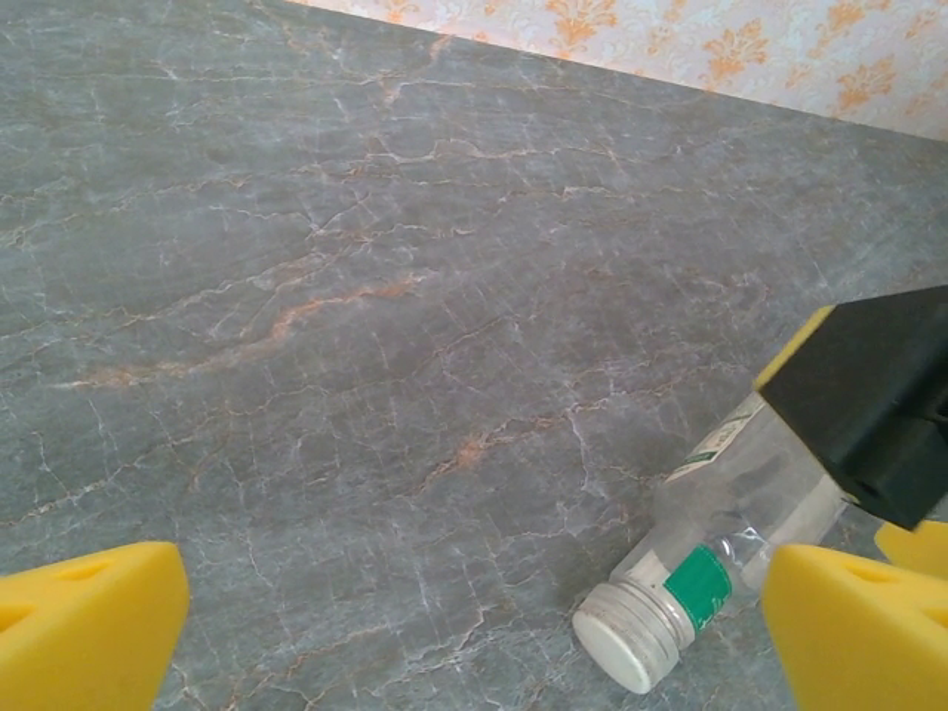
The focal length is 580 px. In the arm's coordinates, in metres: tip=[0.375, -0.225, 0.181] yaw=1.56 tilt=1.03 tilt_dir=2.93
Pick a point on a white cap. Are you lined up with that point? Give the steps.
White cap: pixel (624, 628)
Spot straight below the gripper: (347, 652)
Error right in the picture: about 0.100 m
Error up in the picture: about 0.008 m
Picture right, in the arm's axes = (cos(yaw), sin(yaw)) = (cos(1.56), sin(1.56)) = (0.011, 1.000)
Picture up, in the arm's axes = (-sin(yaw), cos(yaw)) = (-1.000, 0.011)
Move = error right * picture right + error up * picture up = 0.100 * (0.011, 1.000) + 0.008 * (-1.000, 0.011) = (-0.007, 0.100) m
Goal = tip + move = (0.375, -0.225) + (-0.007, 0.100) = (0.368, -0.125) m
Distance to move = sqrt((-0.007)^2 + 0.100^2) = 0.100 m
Lined up (within 0.02 m)? 0.100 >= 0.02, so no
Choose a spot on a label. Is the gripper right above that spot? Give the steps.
Label: pixel (699, 584)
Spot straight below the gripper: (347, 652)
Error right in the picture: about 0.133 m
Error up in the picture: about 0.024 m
Picture right, in the arm's axes = (cos(yaw), sin(yaw)) = (cos(1.56), sin(1.56)) = (0.011, 1.000)
Picture up, in the arm's axes = (-sin(yaw), cos(yaw)) = (-1.000, 0.011)
Move = error right * picture right + error up * picture up = 0.133 * (0.011, 1.000) + 0.024 * (-1.000, 0.011) = (-0.023, 0.133) m
Goal = tip + move = (0.375, -0.225) + (-0.023, 0.133) = (0.352, -0.092) m
Distance to move = sqrt((-0.023)^2 + 0.133^2) = 0.135 m
Lined up (within 0.02 m)? 0.135 >= 0.02, so no
